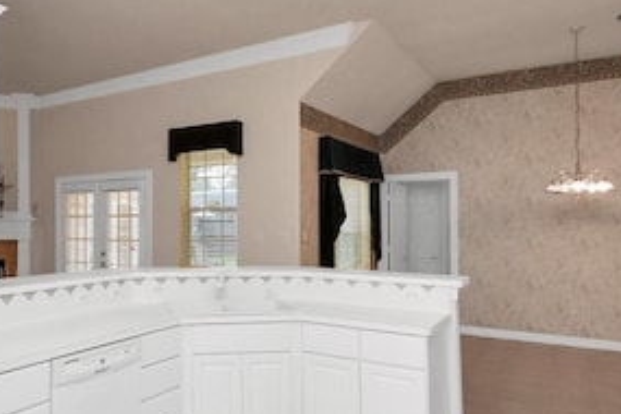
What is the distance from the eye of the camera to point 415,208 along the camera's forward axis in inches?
326

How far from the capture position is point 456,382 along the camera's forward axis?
142 inches

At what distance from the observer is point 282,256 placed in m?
5.22

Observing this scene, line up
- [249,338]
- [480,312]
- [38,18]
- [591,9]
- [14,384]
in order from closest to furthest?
[14,384]
[249,338]
[38,18]
[591,9]
[480,312]

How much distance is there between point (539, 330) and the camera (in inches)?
288

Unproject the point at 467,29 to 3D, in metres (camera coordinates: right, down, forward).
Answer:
(1.28, -1.58, 5.57)

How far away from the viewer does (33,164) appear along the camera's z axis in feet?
20.9

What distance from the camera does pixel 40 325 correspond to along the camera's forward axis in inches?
101

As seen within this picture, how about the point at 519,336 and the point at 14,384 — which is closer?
the point at 14,384

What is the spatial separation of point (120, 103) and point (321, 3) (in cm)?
261

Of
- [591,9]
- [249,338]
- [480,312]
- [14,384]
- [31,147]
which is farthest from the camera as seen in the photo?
[480,312]

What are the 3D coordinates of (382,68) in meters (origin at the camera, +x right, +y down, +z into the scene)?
(0.62, -1.37, 5.95)

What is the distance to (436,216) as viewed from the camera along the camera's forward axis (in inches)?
323

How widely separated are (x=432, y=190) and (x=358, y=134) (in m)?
1.80

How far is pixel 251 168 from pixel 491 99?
345 centimetres

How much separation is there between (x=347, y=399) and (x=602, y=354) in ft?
15.2

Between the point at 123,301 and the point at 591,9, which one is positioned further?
the point at 591,9

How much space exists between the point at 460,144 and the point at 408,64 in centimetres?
160

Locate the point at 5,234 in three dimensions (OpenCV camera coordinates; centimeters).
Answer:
(-371, 33, 613)

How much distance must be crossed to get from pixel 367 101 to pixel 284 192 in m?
1.66

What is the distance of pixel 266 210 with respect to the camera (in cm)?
531

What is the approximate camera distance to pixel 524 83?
733 centimetres

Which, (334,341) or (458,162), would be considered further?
(458,162)
